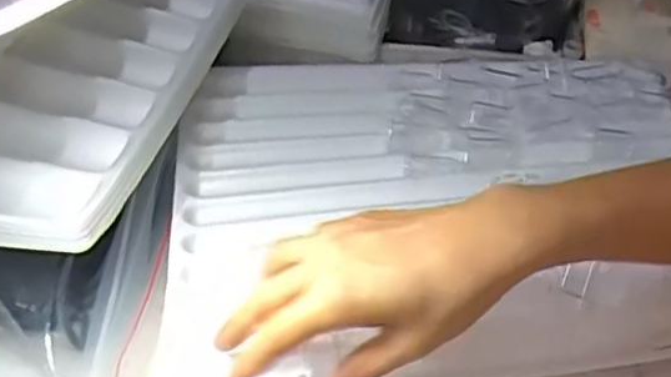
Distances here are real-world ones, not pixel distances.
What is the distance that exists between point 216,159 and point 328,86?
0.116 m

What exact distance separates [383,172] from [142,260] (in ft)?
0.547

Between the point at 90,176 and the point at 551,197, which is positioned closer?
the point at 551,197

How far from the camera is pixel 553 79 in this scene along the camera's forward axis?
22.88 inches

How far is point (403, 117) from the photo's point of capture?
21.12 inches

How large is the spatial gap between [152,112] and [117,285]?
10.9cm

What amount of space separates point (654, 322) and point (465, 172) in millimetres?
166

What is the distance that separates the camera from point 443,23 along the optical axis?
2.235 feet

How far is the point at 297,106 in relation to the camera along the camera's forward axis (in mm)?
577

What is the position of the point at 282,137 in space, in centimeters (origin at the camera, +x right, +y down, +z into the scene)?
(-3.6, -3.5, 54.8)

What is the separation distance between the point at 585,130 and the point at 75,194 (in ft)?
1.142

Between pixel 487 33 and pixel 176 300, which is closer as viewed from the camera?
pixel 176 300

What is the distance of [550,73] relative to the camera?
586 mm

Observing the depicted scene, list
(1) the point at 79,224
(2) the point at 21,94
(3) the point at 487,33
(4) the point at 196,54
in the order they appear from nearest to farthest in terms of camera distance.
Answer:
(1) the point at 79,224 < (2) the point at 21,94 < (4) the point at 196,54 < (3) the point at 487,33

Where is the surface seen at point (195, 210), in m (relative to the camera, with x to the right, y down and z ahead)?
(-0.089, 0.016, 0.494)

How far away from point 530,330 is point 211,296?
0.187 meters

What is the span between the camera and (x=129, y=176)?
0.434m

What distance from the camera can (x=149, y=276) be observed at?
0.459 metres

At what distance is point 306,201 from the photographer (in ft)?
1.624

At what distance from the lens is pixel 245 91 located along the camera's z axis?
1.940ft

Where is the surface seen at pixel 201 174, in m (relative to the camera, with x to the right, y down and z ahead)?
(-0.089, -0.008, 0.522)

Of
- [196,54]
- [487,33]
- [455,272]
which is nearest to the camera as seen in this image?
[455,272]

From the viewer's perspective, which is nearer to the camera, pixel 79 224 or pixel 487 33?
pixel 79 224
